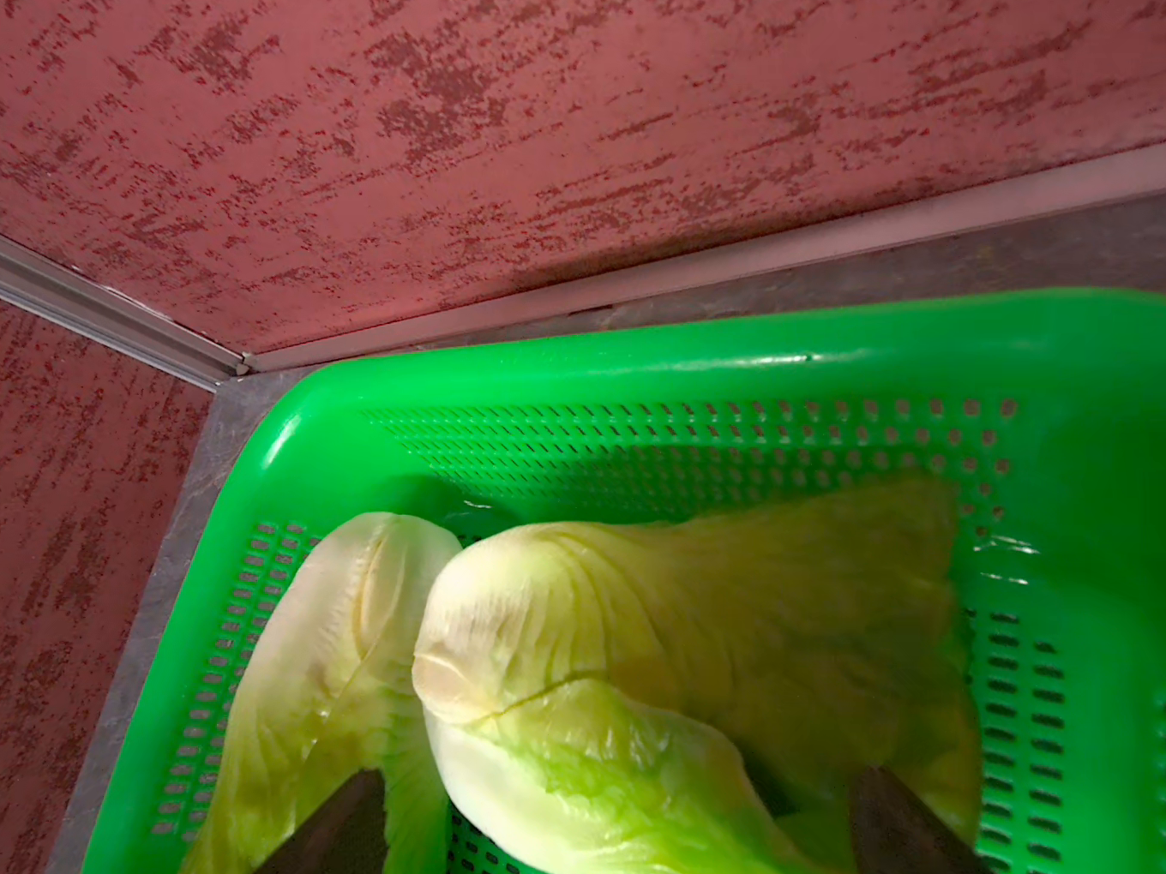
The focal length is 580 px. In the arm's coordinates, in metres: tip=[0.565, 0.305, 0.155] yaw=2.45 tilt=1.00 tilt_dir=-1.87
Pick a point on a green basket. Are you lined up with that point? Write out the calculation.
Green basket: pixel (685, 350)
Going straight down, the gripper lands at: (698, 799)
Gap right in the image ≈ 0.005 m, after correcting for the viewing angle (in raw pixels, the point is left of the landing spot)
Gap up in the image ≈ 0.103 m
Image right, in the arm's axes = (cos(yaw), sin(yaw)) = (cos(2.45), sin(2.45)) = (-0.770, 0.638)
Image up, in the arm's axes = (-sin(yaw), cos(yaw)) = (-0.638, -0.770)
Move = gap right × image right + gap up × image up = 0.005 × (-0.770, 0.638) + 0.103 × (-0.638, -0.770) = (-0.070, -0.076) m
Target = tip + move = (0.565, 0.305) + (-0.070, -0.076) = (0.495, 0.229) m
Length of the move = √((-0.070)² + (-0.076)²) = 0.103 m
Lined up (within 0.02 m)? 0.103 ≥ 0.02, so no
